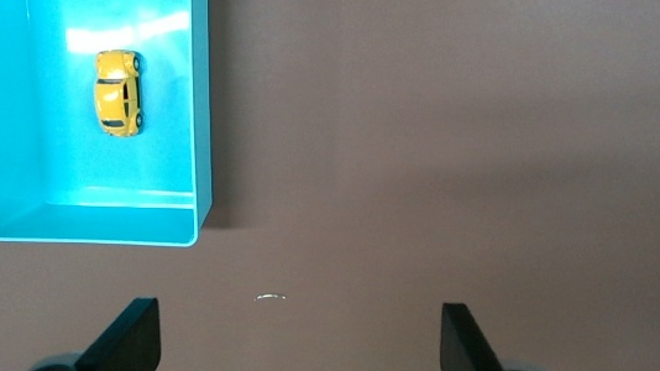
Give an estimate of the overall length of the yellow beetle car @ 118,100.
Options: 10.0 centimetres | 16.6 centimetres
10.0 centimetres
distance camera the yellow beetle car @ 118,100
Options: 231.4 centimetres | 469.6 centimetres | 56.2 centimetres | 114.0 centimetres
56.2 centimetres
